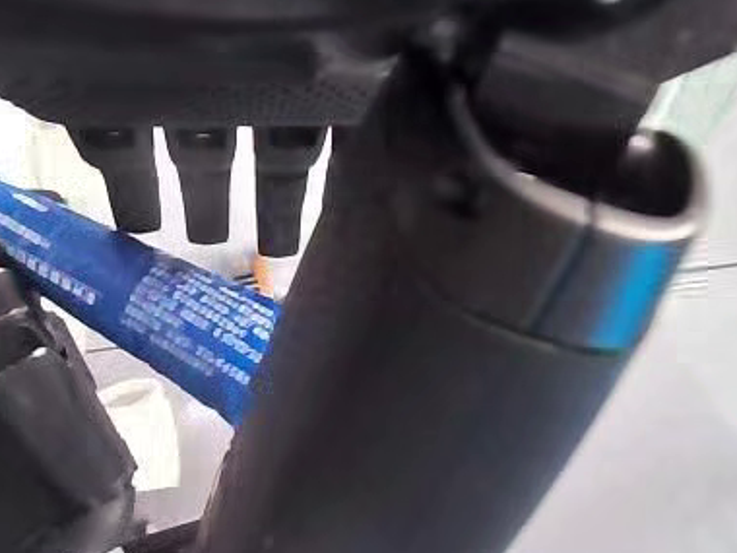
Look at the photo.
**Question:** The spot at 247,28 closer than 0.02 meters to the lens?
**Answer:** No.

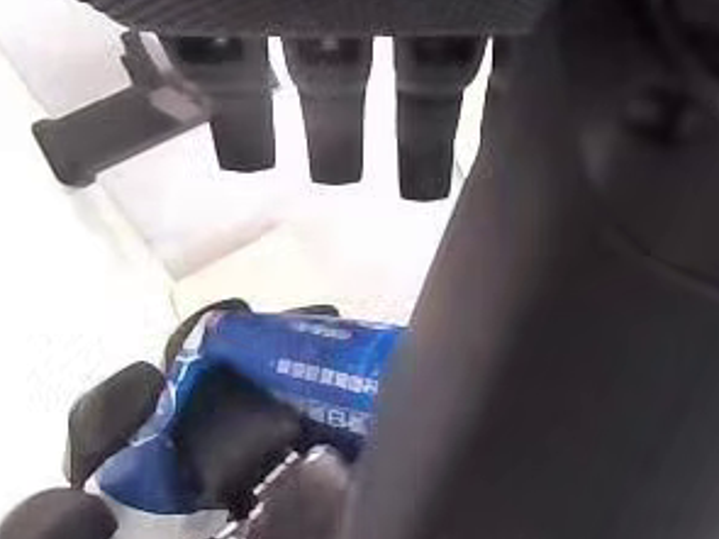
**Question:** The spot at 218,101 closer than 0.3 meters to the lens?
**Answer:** Yes.

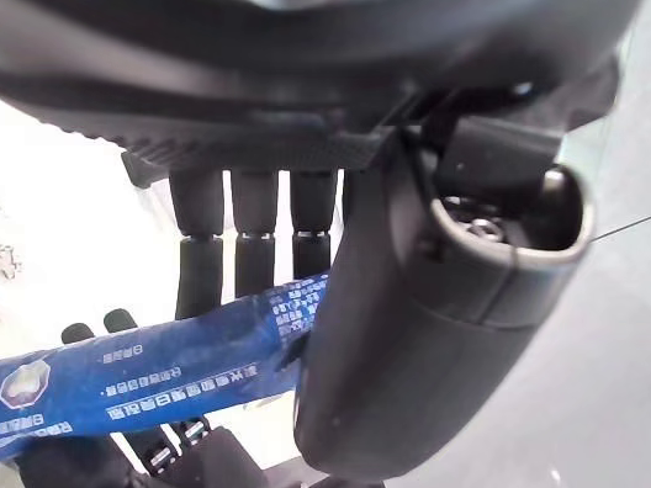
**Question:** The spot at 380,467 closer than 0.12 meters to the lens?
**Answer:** Yes.

